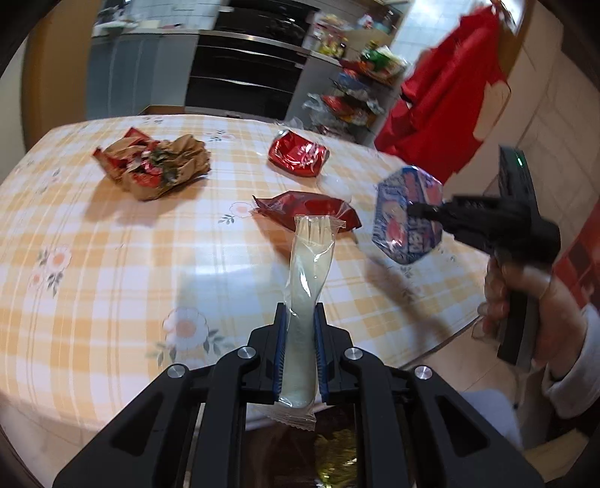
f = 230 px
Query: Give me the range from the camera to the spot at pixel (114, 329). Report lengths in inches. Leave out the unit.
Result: 5
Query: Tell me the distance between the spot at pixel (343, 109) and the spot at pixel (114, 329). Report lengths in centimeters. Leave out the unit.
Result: 158
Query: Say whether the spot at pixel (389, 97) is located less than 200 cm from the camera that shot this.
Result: yes
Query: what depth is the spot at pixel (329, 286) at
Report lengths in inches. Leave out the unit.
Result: 10
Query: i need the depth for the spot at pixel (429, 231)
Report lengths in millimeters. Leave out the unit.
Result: 239
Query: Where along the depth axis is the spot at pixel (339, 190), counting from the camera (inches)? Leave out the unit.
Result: 15
